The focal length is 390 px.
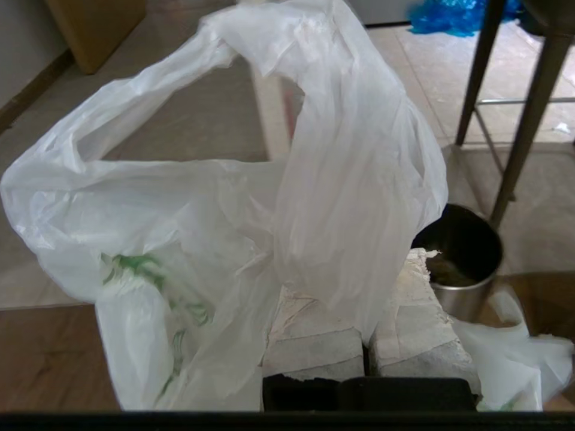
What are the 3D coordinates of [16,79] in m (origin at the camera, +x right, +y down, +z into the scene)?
(-1.247, -0.625, 1.871)

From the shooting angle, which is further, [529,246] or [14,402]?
[529,246]

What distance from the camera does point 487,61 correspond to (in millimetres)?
1097

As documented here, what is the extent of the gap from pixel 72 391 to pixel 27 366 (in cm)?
14.7

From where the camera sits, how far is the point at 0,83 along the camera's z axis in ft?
5.828

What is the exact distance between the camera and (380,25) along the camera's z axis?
2197mm

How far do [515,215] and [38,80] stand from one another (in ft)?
7.211

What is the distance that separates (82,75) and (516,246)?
2.203 m

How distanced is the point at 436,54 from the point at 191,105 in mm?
1220

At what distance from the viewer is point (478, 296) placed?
2.022 feet

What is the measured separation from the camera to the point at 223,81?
6.256 feet

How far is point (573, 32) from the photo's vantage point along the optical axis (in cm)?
66.9

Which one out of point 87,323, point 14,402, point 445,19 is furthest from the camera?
point 445,19

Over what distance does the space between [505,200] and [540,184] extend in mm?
318

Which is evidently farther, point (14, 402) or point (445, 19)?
point (445, 19)

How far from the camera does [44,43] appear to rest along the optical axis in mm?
2073

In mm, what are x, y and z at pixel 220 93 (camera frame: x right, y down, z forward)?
(-306, -560, 1813)

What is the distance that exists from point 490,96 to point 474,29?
0.728m

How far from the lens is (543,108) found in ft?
2.573

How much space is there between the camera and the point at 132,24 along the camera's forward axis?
8.466ft

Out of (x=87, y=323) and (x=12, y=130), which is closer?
(x=87, y=323)

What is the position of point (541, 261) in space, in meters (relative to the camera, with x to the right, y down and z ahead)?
(0.657, 0.119, 0.956)

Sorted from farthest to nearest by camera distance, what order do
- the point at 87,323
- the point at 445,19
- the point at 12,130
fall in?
the point at 445,19 > the point at 12,130 > the point at 87,323
